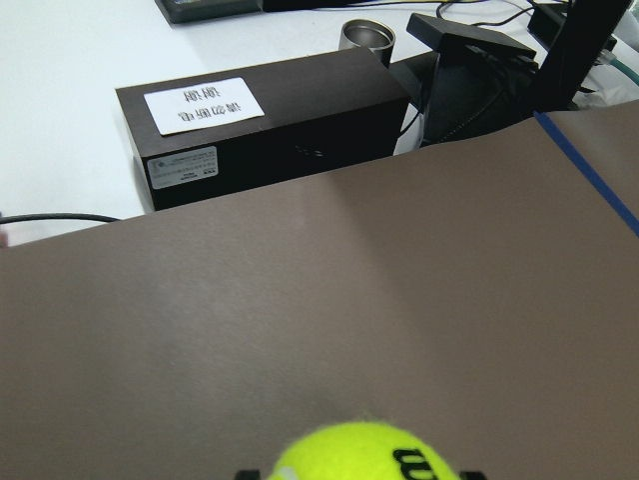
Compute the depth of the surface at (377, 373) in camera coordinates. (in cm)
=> 21.2 cm
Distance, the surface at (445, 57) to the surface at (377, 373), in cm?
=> 36.7 cm
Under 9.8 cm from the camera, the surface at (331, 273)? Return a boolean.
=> False
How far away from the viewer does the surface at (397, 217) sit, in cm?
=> 26.8 cm
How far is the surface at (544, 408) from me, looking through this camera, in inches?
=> 8.3 in
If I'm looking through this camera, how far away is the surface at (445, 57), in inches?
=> 18.3 in
